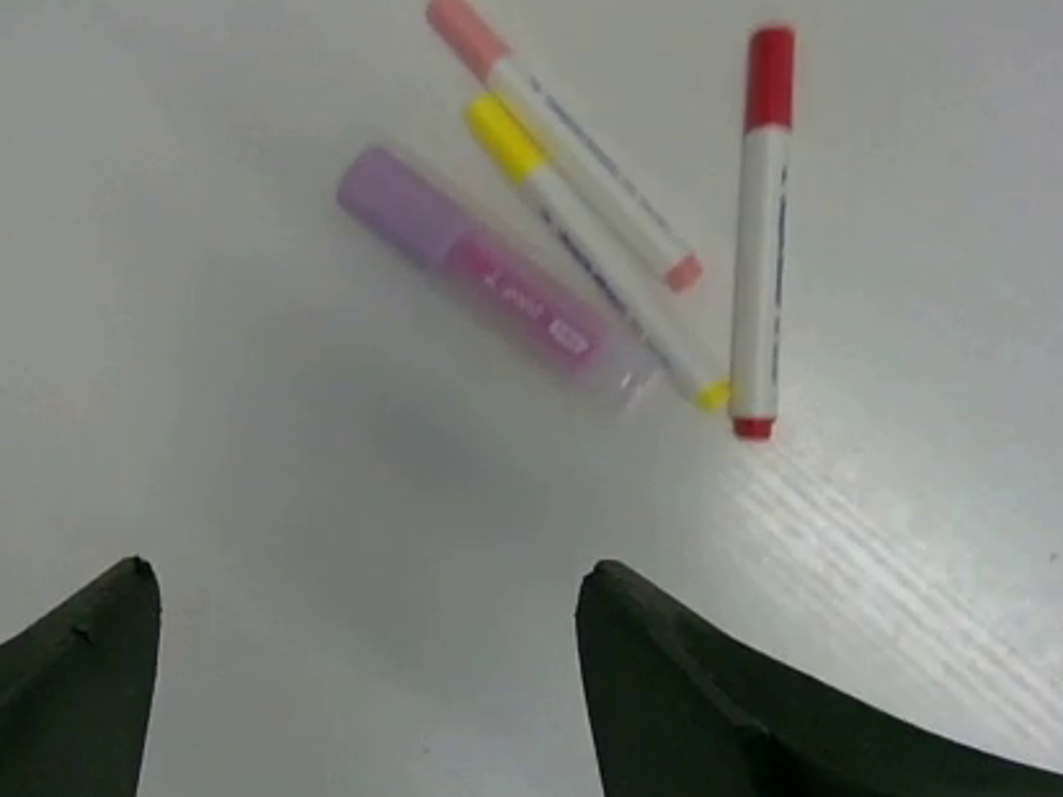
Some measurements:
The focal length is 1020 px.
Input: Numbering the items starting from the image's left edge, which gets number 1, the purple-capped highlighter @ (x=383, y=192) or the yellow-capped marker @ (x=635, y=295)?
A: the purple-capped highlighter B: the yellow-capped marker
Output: A
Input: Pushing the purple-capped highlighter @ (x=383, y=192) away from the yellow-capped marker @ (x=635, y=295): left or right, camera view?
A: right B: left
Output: B
